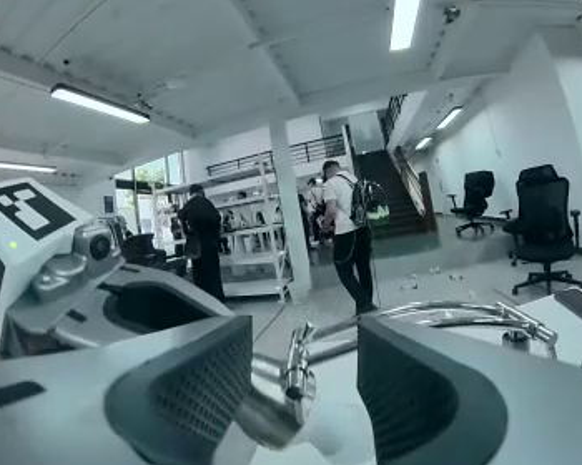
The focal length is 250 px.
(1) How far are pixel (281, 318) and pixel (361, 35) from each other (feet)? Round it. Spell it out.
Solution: eleven feet
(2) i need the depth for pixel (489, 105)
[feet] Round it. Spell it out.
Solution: ten feet
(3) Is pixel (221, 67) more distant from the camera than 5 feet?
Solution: yep
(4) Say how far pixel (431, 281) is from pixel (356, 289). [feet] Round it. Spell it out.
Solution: four feet
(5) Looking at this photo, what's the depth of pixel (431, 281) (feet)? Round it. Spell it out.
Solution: nine feet
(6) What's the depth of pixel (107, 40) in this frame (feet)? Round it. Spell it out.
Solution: five feet
